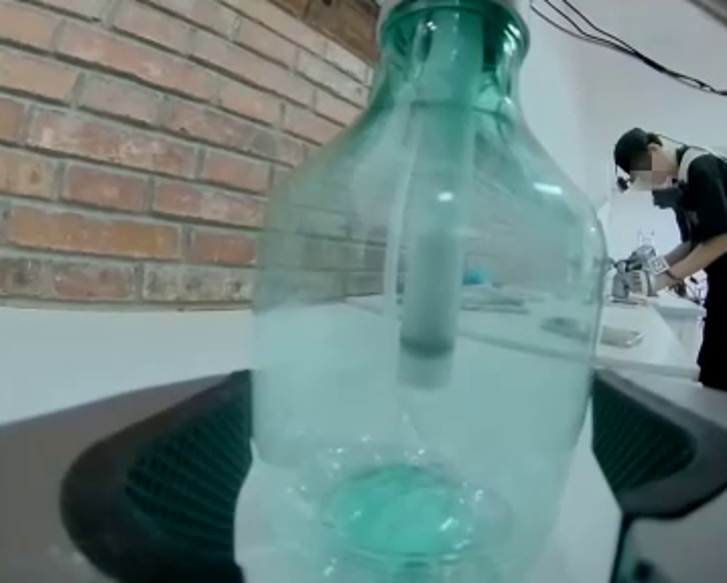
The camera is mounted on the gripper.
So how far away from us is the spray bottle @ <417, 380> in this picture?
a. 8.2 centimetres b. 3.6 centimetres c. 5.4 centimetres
a. 8.2 centimetres
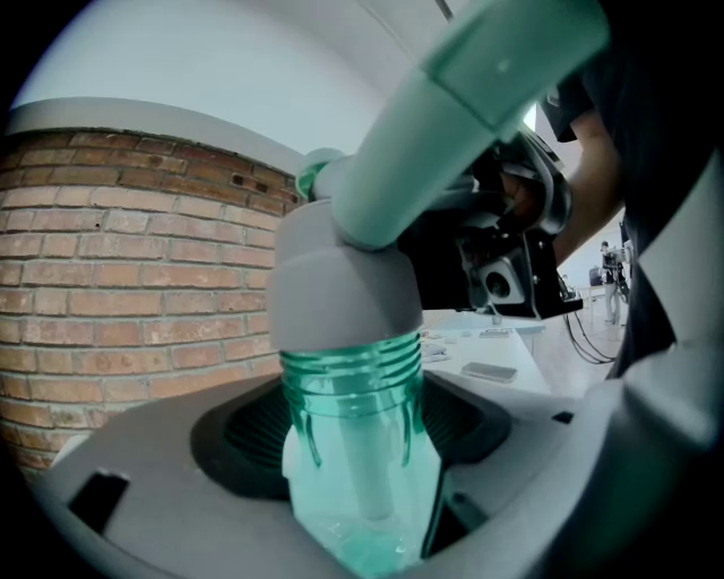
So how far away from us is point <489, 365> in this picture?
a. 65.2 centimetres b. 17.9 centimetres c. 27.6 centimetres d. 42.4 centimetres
d. 42.4 centimetres
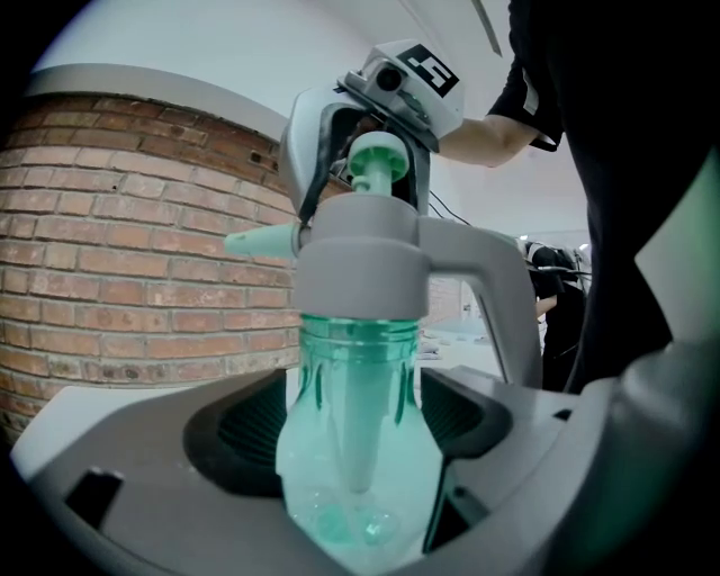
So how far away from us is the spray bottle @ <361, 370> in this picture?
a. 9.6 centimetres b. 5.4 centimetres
b. 5.4 centimetres
